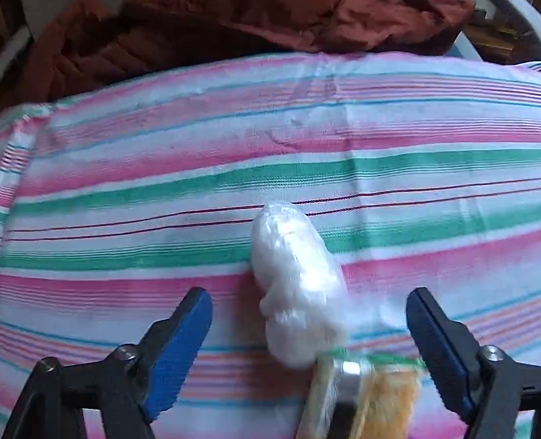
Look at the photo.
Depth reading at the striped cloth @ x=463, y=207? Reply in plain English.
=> 155 millimetres.
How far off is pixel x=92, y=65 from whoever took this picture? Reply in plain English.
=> It's 291 millimetres away.
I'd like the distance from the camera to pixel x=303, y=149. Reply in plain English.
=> Around 185 millimetres.
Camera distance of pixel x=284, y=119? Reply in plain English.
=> Looks like 197 millimetres.
